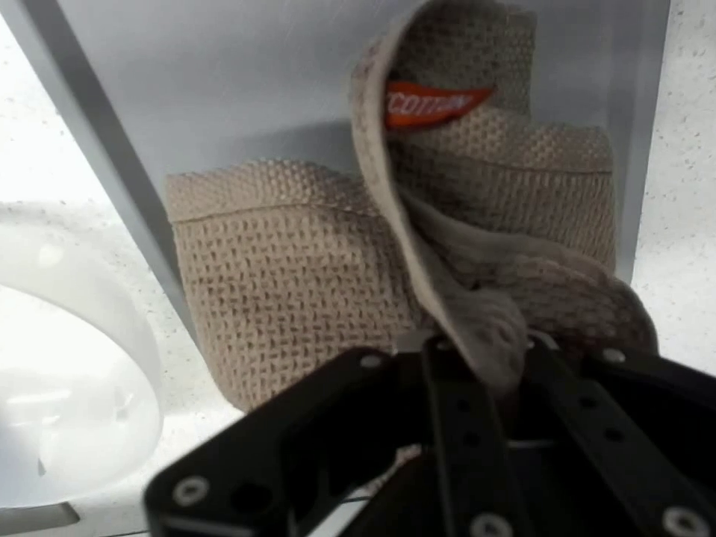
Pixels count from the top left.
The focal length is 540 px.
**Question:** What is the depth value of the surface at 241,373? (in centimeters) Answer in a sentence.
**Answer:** The image puts the surface at 241,373 at a depth of 16.2 centimeters.

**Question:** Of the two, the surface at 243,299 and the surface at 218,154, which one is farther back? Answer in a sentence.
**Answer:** Of the surface at 243,299 and the surface at 218,154, the one with the larger depth is the surface at 218,154.

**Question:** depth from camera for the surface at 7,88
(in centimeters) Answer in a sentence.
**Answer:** The distance from the camera to the surface at 7,88 comes out to 27.6 centimeters.

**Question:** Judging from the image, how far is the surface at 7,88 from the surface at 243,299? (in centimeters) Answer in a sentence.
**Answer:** The distance separating the surface at 7,88 and the surface at 243,299 is roughly 21.1 centimeters.

